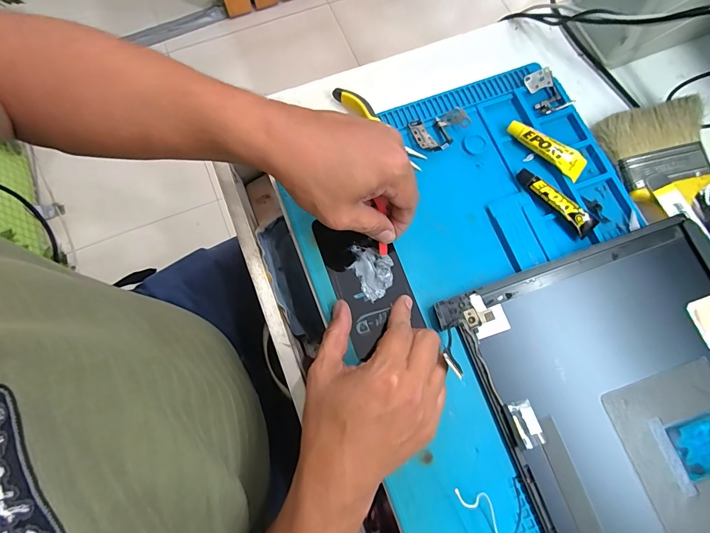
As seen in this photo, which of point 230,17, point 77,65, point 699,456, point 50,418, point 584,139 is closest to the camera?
point 50,418

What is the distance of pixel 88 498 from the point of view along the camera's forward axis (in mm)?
194

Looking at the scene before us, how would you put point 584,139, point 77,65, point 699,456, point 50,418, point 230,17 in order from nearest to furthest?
point 50,418, point 77,65, point 699,456, point 584,139, point 230,17

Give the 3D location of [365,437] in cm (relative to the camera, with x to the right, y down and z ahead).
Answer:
(0.7, 11.9, 26.1)

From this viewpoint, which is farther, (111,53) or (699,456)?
(699,456)

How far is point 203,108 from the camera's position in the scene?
0.258 m

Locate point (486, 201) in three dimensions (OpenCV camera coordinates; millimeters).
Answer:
(132, -65, 374)

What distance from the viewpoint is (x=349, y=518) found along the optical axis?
0.266 m

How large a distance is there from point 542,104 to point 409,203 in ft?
0.721

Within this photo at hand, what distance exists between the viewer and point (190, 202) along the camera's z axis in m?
1.167

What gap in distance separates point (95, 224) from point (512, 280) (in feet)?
4.155

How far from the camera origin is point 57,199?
116.1 cm

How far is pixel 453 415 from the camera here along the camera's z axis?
1.061 feet

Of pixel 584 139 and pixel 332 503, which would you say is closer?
pixel 332 503

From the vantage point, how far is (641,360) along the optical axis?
12.87 inches

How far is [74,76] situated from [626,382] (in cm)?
48.3

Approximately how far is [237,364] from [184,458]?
0.146m

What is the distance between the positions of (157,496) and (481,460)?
9.78 inches

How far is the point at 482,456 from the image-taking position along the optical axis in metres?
0.321

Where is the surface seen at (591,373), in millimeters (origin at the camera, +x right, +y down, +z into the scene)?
(209, 95, 330)

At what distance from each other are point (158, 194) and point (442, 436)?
1.150 metres

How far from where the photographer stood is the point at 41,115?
0.891ft

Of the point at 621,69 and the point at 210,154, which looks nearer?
the point at 210,154
